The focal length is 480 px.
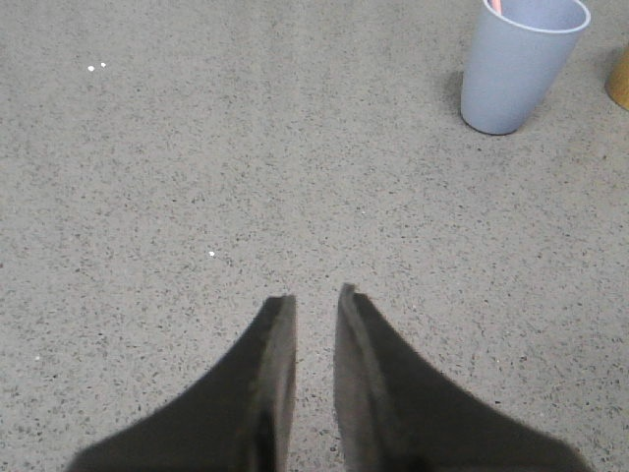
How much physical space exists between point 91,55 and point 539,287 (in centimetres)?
44.4

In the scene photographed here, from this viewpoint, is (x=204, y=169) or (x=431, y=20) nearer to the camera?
(x=204, y=169)

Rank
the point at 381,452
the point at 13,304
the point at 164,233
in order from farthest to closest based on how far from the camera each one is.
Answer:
1. the point at 164,233
2. the point at 13,304
3. the point at 381,452

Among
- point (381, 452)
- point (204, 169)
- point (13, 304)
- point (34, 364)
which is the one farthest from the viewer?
point (204, 169)

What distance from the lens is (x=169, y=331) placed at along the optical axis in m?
0.290

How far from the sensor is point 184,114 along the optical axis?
1.383ft

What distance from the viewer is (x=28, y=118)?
40.7 cm

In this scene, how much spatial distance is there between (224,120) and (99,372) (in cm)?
22.9

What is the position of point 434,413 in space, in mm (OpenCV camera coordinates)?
(17, 28, 68)

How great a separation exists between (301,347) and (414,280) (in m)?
0.090

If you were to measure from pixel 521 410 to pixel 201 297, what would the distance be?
0.652 feet

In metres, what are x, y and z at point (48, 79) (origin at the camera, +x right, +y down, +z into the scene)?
(-0.243, -0.123, 0.443)

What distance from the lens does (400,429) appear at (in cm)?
6.4

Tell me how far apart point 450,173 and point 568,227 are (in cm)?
9.5

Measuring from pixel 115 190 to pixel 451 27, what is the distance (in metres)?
0.403

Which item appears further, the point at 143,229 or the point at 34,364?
the point at 143,229

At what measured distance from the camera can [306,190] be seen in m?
0.371

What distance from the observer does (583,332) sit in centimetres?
30.5

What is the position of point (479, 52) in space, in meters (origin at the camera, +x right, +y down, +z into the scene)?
(0.129, -0.127, 0.381)

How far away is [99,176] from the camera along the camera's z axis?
36.9 centimetres

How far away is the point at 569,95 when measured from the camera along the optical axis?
47.0 cm

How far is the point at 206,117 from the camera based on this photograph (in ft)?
1.382
